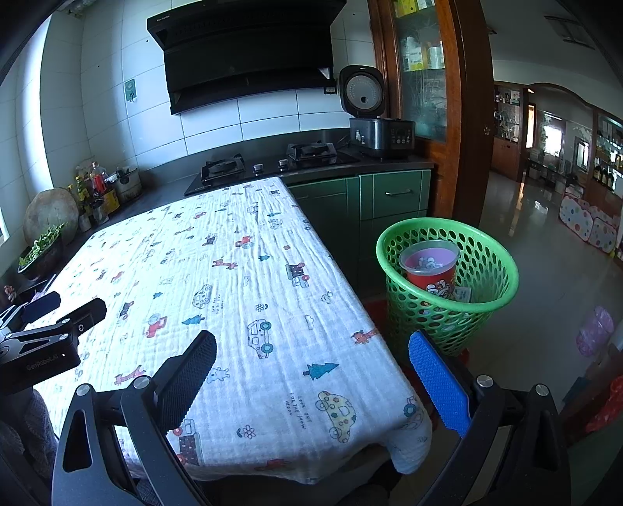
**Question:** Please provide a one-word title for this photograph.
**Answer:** Kitchen

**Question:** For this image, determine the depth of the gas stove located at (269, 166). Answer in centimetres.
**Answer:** 97.9 centimetres

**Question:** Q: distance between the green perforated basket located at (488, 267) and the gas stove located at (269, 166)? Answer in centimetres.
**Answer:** 91.4 centimetres

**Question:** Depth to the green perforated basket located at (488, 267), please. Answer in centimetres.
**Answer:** 38.1 centimetres

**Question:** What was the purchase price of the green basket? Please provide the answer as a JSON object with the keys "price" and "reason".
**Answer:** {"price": null, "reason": "The purchase price cannot be determined from the photograph."}

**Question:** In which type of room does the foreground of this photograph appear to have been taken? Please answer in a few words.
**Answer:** A domestic kitchen

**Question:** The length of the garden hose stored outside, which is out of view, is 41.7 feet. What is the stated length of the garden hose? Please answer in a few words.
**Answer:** 41.7 feet

